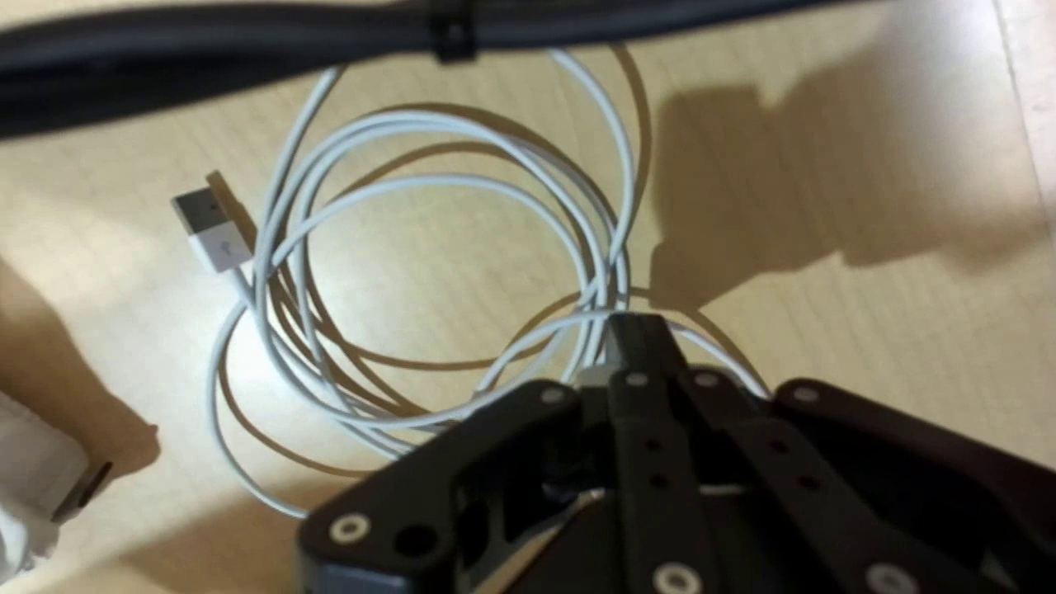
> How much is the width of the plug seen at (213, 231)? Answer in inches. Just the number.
0.5
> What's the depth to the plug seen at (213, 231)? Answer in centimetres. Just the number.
18.6
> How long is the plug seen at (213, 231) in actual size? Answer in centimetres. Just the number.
2.6
